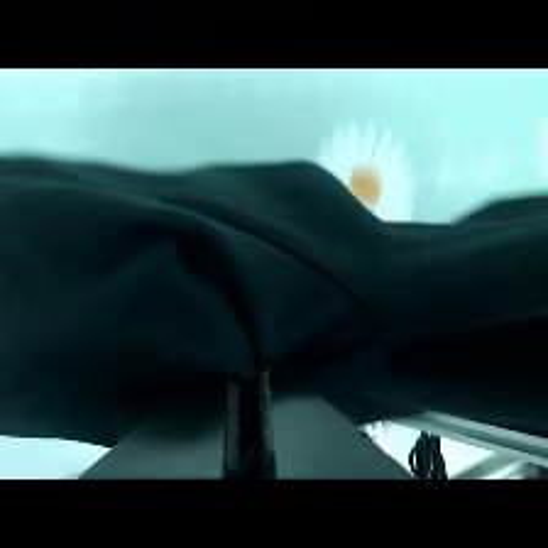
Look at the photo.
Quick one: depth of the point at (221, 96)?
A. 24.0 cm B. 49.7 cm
B

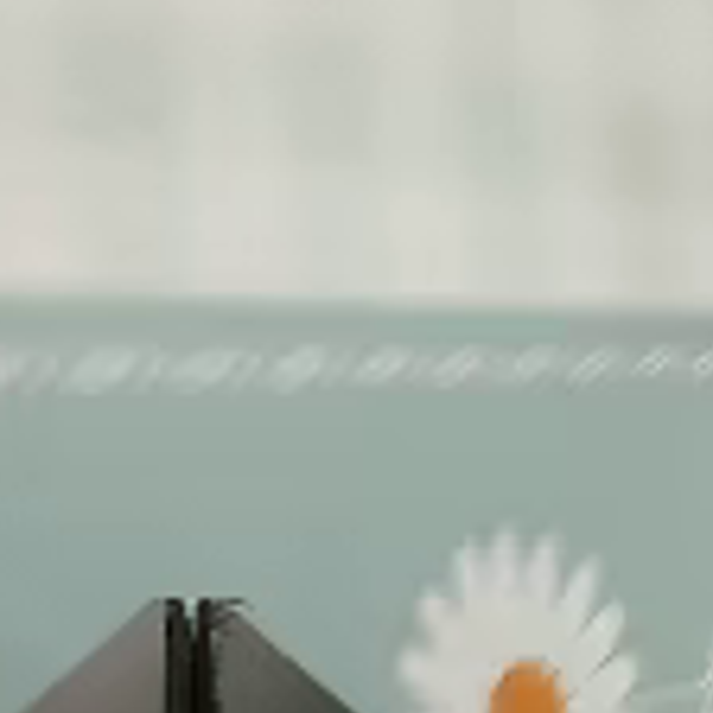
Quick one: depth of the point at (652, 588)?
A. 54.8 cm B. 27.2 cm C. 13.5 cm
A

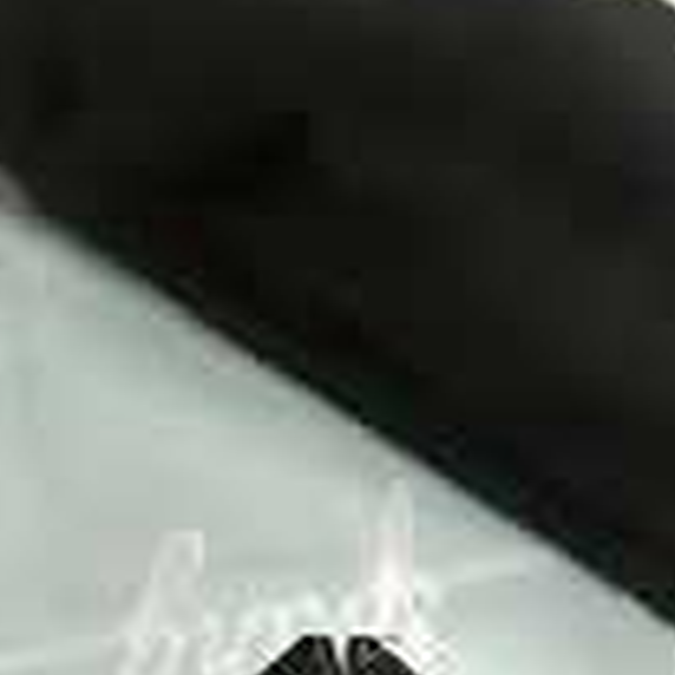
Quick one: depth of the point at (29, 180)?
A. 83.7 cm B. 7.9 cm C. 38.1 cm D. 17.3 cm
C

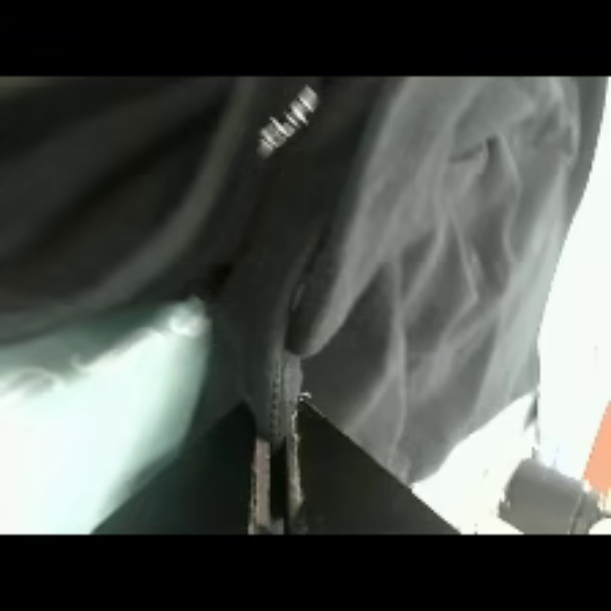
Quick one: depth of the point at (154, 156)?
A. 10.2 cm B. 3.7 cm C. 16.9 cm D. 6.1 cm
C

